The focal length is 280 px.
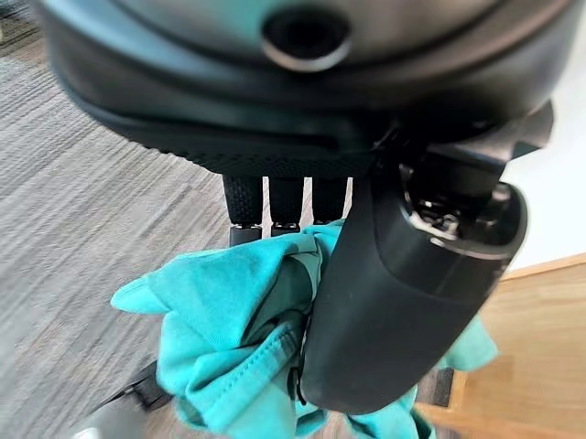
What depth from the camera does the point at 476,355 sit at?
104 mm

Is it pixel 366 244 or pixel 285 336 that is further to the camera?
pixel 285 336

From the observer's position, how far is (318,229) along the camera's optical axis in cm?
11.9

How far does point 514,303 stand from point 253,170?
785 mm

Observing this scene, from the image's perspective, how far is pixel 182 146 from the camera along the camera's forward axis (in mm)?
61

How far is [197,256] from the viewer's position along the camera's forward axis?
0.317 ft

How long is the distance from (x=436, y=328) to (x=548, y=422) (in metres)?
0.618

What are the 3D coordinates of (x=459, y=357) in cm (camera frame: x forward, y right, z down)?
(10.0, 5.6, 4.6)

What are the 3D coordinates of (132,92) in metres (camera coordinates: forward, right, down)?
(0.047, -0.030, -0.023)

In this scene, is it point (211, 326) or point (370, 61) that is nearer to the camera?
point (370, 61)

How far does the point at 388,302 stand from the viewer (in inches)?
2.45

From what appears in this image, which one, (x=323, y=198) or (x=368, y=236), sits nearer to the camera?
(x=368, y=236)

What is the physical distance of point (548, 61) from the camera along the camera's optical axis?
0.045 m

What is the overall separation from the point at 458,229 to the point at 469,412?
724 millimetres

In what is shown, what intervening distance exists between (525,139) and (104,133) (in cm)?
73.4

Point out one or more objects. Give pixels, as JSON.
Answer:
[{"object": "teal cloth", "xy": [230, 312]}]

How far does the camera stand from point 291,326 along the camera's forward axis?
0.098 meters

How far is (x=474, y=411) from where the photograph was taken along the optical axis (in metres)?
0.575
